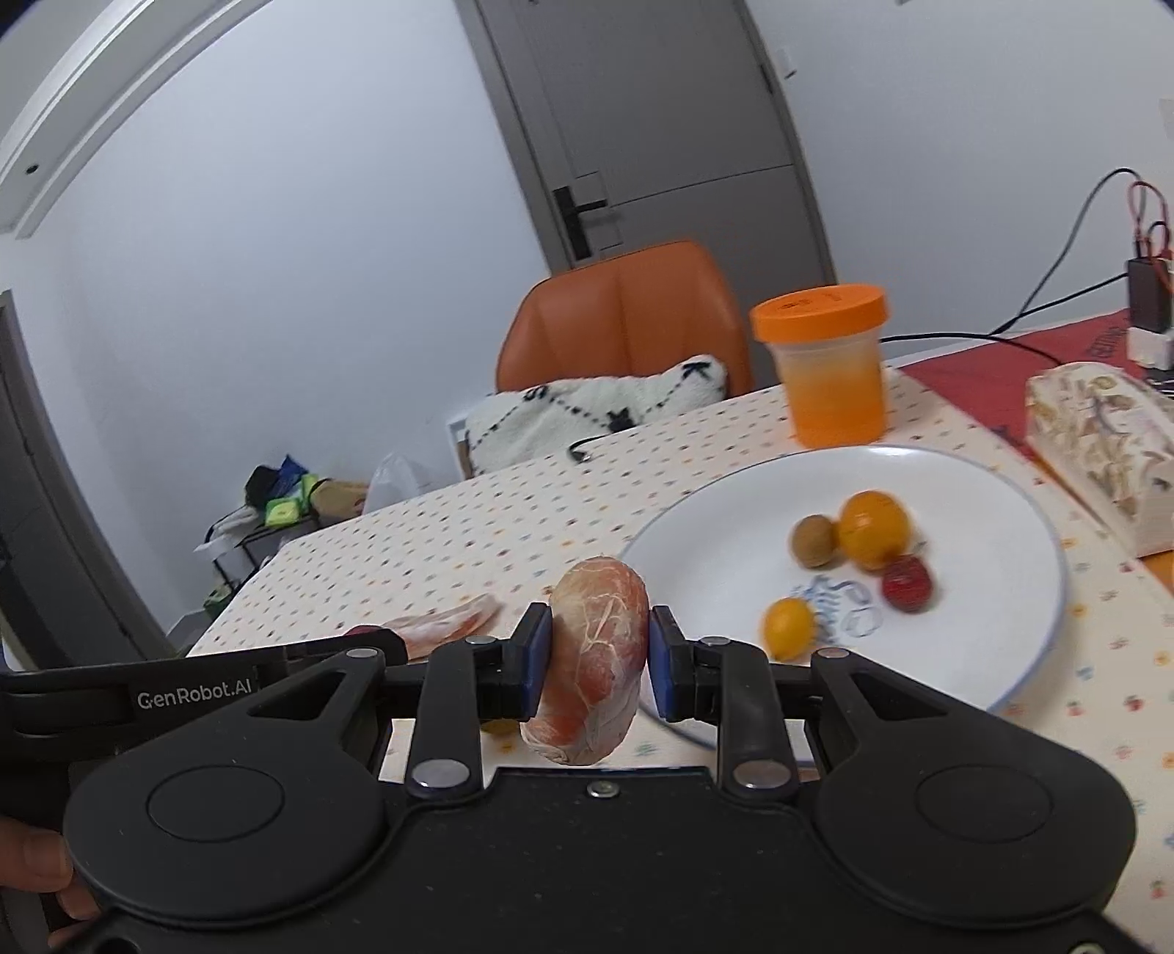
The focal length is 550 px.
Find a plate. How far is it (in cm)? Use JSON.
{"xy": [976, 476], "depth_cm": 22.5}
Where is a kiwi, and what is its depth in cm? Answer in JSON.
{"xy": [815, 540], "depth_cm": 25.4}
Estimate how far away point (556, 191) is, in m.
1.49
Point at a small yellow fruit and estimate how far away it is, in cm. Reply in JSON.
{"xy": [789, 627], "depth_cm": 21.0}
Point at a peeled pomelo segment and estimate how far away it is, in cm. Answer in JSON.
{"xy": [593, 665], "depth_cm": 11.4}
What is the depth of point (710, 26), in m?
1.25
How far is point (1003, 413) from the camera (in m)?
0.34
